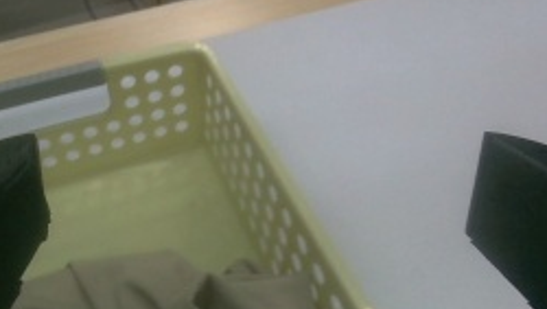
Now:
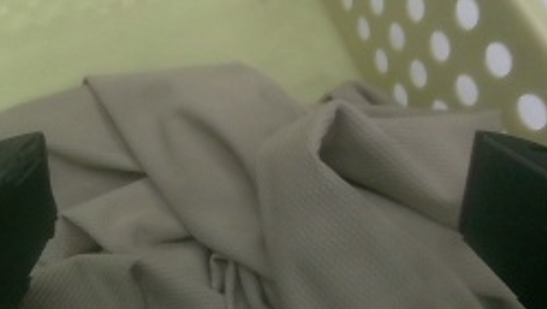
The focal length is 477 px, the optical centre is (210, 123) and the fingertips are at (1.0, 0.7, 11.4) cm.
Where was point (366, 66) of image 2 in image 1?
[257, 249]
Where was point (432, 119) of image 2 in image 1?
[269, 280]
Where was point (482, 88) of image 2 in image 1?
[301, 261]
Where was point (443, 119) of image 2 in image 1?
[275, 280]
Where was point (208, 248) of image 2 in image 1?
out of view
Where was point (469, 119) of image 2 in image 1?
[292, 280]
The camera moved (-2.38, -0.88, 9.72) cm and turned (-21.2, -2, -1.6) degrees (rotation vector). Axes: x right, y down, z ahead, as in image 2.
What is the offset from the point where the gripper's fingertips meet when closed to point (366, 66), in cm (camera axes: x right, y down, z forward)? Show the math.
Same point in image 1: (257, 249)
Lens distortion: small
With the camera's turn undone = (257, 249) rotated by (21.2, 2, 1.6) degrees = (272, 71)
Disparity in x = 272 - 366 = -94 px
Pixels from centre = 272 - 210 = 62 px
Depth = (focal length · move right - pixels from centre · move ahead) / disparity = (477 · (-2.38) - 62 · 9.72) / (-94) = (-1135.26 - 602.64) / (-94) = -1737.9 / (-94) = 18.5 cm
Right of the camera = (x - centre x) · depth / focal length = (366 - 210) · 18.5 / 477 = 6.1 cm
Down from the camera = (y - centre y) · depth / focal length = (66 - 123) · 18.5 / 477 = -2.2 cm
From the fingertips = (right, down, depth) - fingertips = (6.1, -2.2, 18.5) - (1.0, 0.7, 11.4) = (5.1, -2.9, 7.1) cm
Would closing now pinch that exact spot? no
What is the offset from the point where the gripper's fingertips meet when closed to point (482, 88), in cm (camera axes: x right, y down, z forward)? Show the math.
Same point in image 1: (301, 261)
Lens distortion: small
With the camera's turn undone = (301, 261) rotated by (21.2, 2, 1.6) degrees = (314, 84)
Disparity in x = 314 - 482 = -168 px
Pixels from centre = 314 - 210 = 104 px
Depth = (focal length · move right - pixels from centre · move ahead) / disparity = (477 · (-2.38) - 104 · 9.72) / (-168) = (-1135.26 - 1010.88) / (-168) = -2146.14 / (-168) = 12.8 cm
Right of the camera = (x - centre x) · depth / focal length = (482 - 210) · 12.8 / 477 = 7.3 cm
Down from the camera = (y - centre y) · depth / focal length = (88 - 123) · 12.8 / 477 = -0.9 cm
From the fingertips = (right, down, depth) - fingertips = (7.3, -0.9, 12.8) - (1.0, 0.7, 11.4) = (6.3, -1.6, 1.4) cm
Would closing now pinch that exact spot? no
